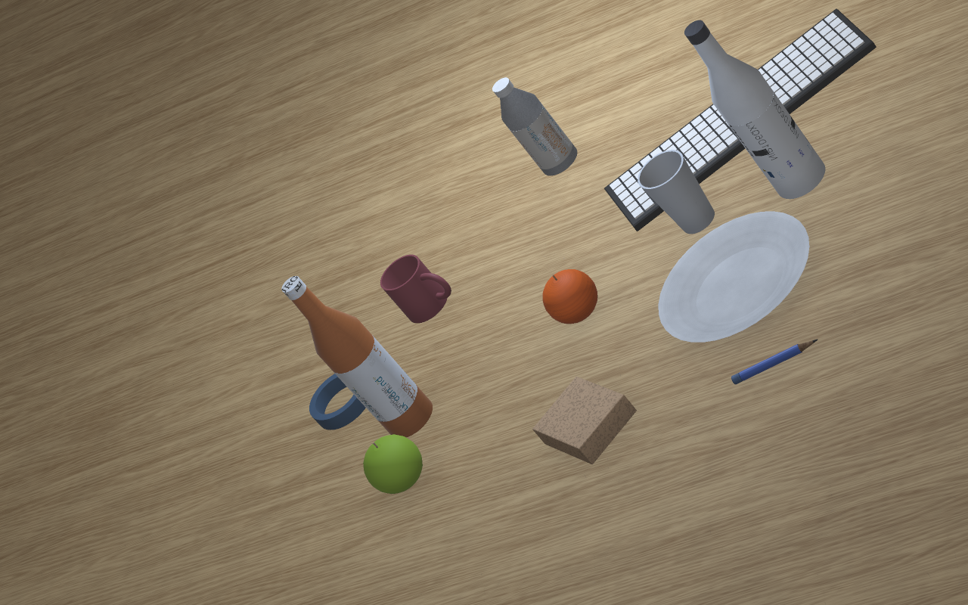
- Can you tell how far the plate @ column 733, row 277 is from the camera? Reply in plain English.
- The plate @ column 733, row 277 lies at roughly 3.61 m from the camera.
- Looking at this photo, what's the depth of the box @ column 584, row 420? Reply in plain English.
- The depth at the box @ column 584, row 420 is 3.53 m.
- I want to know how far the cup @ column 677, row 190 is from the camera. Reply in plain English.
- In this image, the depth of the cup @ column 677, row 190 is roughly 3.68 m.
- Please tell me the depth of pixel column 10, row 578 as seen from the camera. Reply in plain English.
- In this image, the depth of pixel column 10, row 578 is roughly 4.15 m.
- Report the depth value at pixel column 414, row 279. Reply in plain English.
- Pixel column 414, row 279 lies at roughly 3.93 m from the camera.
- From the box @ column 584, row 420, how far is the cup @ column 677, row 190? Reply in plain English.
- The distance of the box @ column 584, row 420 from the cup @ column 677, row 190 is about 0.37 m.
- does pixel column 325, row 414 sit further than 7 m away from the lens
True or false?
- False.
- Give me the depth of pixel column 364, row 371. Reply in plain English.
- The z-distance from the camera to pixel column 364, row 371 is 3.72 m.
